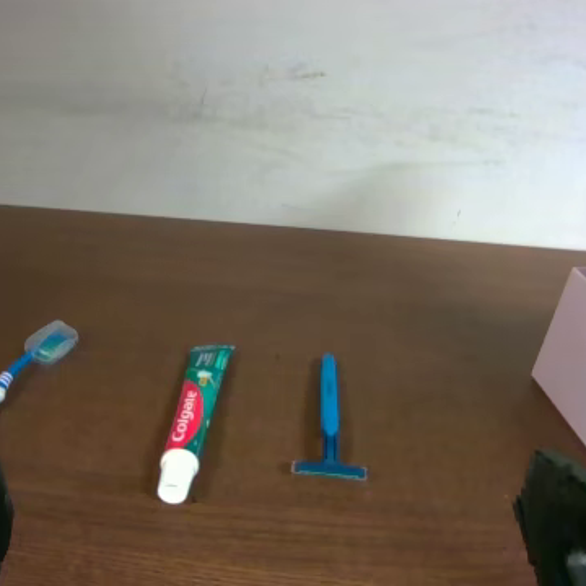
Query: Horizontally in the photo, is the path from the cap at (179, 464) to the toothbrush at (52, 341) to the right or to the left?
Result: left
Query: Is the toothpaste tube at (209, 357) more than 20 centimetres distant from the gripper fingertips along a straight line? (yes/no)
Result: yes
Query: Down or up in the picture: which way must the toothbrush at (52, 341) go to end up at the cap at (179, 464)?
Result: down
